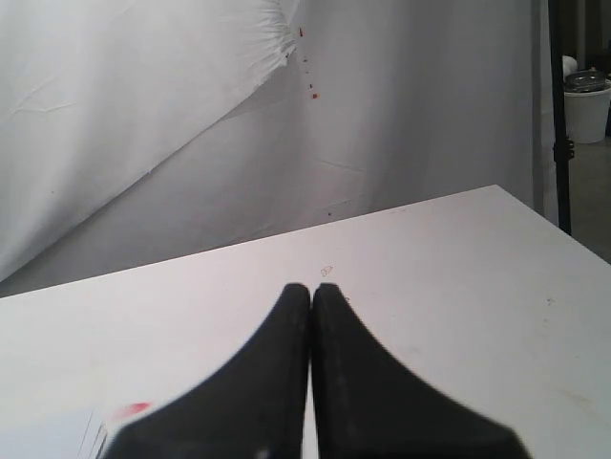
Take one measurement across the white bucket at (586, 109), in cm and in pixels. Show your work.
Physical size ≈ 25.6 cm
Edge pixels: (587, 93), (587, 142)
Size in pixels = 142 - 93 = 49 px
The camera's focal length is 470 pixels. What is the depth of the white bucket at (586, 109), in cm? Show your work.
Depth = focal length * physical size / size in pixels = 470 * 25.6 / 49 = 245.6 cm
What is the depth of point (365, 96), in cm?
93.3
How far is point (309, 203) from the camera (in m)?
1.000
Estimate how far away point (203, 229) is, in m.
0.977
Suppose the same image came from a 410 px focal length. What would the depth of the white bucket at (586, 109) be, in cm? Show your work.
Depth = focal length * physical size / size in pixels = 410 * 25.6 / 49 = 214.2 cm
